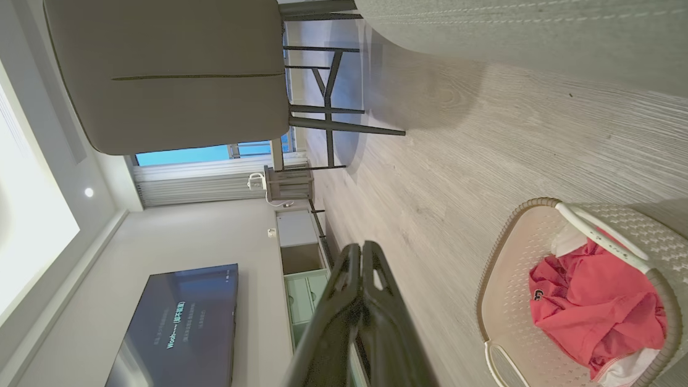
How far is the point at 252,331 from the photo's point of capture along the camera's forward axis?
84.26 inches

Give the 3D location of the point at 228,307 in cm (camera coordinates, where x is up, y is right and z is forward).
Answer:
(-83.1, -84.0, 223.1)

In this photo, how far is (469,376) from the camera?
2.687 ft

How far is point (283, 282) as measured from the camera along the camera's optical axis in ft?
6.86

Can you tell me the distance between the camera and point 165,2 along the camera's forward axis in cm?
75.6

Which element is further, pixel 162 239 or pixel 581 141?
pixel 162 239

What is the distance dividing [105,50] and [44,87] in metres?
2.95

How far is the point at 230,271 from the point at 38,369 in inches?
51.31

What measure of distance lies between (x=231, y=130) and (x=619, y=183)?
921 millimetres

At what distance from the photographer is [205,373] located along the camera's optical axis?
178.6cm

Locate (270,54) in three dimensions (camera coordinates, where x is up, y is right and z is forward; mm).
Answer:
(403, -211, 892)

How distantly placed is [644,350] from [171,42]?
3.507ft

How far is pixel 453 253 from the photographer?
2.777 feet

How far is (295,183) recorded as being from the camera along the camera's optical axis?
3.57 meters

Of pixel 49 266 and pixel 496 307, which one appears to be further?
pixel 49 266

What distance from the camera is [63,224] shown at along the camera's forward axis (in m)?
2.77

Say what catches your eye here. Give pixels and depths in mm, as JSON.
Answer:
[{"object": "TV", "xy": [172, 338], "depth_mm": 2001}]

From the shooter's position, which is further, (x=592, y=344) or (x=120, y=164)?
(x=120, y=164)
